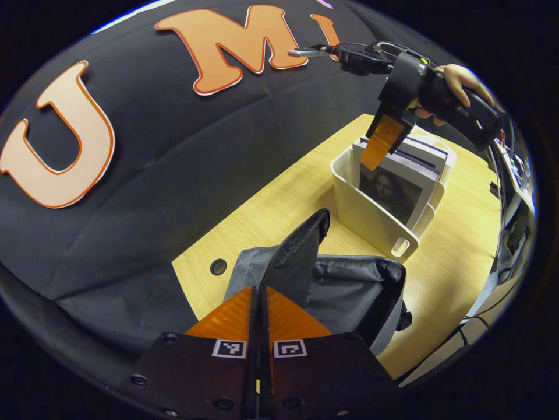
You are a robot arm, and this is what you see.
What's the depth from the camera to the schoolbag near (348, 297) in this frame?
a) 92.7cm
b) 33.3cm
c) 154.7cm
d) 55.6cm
b
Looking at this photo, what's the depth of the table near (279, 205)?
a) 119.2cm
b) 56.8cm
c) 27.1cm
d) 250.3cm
b
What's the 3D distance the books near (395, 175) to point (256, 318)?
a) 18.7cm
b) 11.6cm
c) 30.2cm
c
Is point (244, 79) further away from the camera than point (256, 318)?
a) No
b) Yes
b
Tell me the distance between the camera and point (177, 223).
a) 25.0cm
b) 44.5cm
b
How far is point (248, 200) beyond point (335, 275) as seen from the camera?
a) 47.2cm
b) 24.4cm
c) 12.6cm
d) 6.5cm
b
